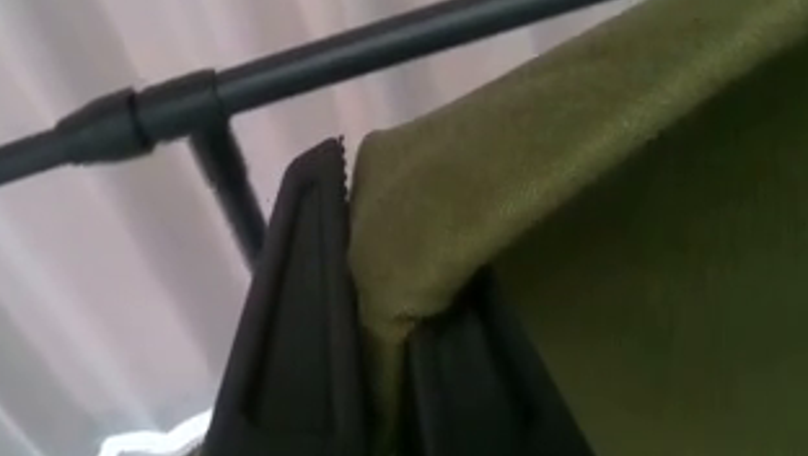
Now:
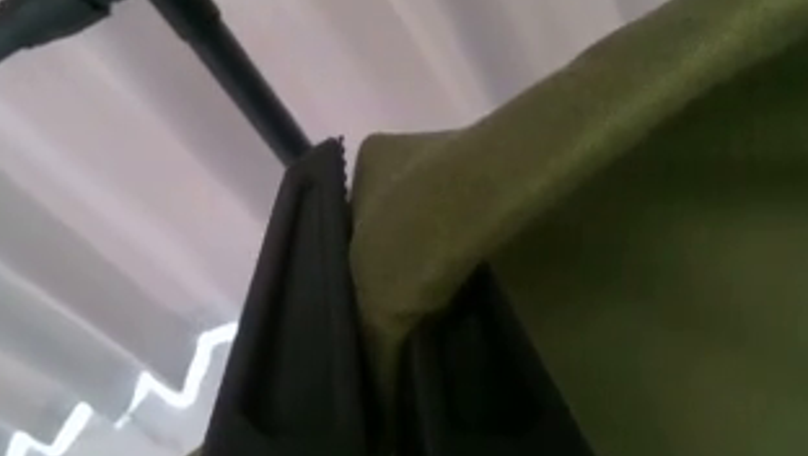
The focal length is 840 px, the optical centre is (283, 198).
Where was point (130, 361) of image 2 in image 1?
[32, 454]
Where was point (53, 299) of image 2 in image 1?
out of view
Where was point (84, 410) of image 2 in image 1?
out of view
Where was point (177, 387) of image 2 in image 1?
out of view
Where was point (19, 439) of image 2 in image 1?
out of view
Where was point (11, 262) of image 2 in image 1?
out of view
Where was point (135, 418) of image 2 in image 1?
out of view
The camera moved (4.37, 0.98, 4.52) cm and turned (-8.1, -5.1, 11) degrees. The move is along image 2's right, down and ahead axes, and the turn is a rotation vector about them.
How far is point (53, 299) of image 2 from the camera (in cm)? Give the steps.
Same point in image 1: out of view, so can't triangulate
Depth by eye ≈ 145.2 cm
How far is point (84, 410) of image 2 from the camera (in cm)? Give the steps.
Same point in image 1: out of view, so can't triangulate
Depth by eye ≈ 169.9 cm
